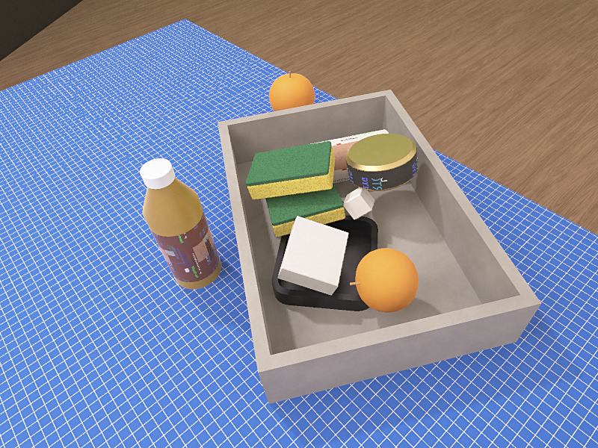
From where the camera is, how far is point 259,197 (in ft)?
1.736

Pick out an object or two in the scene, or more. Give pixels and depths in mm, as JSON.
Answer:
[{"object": "sponge", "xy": [306, 207], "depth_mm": 518}, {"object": "bottle", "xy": [179, 226], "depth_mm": 436}, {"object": "can", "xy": [382, 162], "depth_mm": 494}, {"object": "box", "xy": [314, 256], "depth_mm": 458}]

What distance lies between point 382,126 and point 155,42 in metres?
0.610

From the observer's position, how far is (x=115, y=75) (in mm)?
888

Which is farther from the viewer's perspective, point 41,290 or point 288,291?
point 41,290

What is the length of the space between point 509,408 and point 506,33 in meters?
2.583

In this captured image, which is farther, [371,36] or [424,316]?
[371,36]

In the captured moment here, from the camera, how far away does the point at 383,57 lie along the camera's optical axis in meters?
2.355

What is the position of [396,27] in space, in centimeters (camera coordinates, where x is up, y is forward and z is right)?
(118.4, 258.5, 58.6)

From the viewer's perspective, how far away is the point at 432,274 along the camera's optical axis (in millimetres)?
502

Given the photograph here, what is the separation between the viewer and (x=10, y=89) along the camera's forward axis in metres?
0.878

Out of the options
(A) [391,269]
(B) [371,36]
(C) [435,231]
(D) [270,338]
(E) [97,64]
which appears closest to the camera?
(A) [391,269]

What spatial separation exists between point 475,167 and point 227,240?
1417mm

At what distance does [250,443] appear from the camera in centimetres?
39.6

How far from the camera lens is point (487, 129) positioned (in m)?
1.867

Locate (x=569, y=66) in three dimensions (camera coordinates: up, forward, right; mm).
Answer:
(788, 2154, 1357)

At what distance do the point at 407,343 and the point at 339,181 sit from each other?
27.6 cm

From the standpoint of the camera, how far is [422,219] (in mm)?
560
